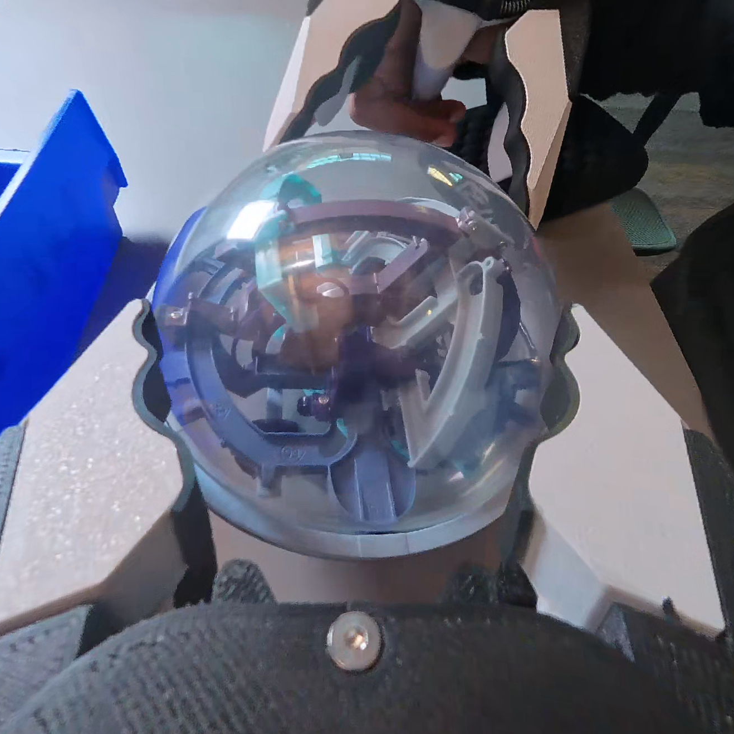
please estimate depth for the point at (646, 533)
About 2.7 in from the camera.
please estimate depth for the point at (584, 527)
About 2.7 in from the camera.
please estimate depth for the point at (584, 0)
About 7.3 in from the camera.
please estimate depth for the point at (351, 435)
About 5.0 in from the camera.
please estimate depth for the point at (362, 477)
About 5.0 in from the camera.
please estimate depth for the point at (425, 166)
About 5.2 in from the camera.
